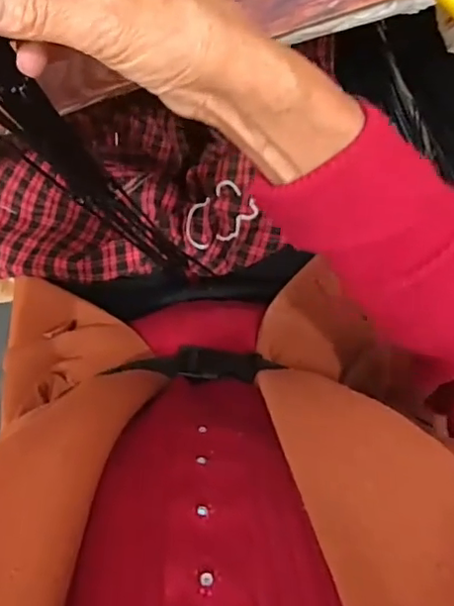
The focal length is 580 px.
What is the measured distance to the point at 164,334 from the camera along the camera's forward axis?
44.8 centimetres

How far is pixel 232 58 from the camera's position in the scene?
222mm

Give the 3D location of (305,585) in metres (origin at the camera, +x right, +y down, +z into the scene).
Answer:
(0.022, 0.085, 0.207)

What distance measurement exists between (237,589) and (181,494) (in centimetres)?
4.5

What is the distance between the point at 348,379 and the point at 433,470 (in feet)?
0.697

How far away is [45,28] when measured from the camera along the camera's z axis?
0.207 m

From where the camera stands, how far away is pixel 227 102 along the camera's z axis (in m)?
0.244

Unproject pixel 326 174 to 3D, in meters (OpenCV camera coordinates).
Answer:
(0.043, -0.058, 0.258)

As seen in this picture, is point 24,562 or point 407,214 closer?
point 24,562

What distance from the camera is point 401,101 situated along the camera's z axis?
1076 millimetres

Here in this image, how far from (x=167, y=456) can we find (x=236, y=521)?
4.9 centimetres

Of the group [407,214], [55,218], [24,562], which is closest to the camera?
[24,562]

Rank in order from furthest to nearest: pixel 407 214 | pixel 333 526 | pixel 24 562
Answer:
1. pixel 407 214
2. pixel 333 526
3. pixel 24 562

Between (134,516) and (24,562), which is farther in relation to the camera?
(134,516)

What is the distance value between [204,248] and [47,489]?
1.208ft

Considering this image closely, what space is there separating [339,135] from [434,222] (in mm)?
59

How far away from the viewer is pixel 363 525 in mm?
206

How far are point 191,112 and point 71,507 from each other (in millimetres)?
168

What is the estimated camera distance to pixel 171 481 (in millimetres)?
251

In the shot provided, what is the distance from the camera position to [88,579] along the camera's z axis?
0.203 metres

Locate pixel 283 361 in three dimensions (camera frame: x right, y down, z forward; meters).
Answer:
(0.035, 0.036, 0.422)

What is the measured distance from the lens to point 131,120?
635 millimetres
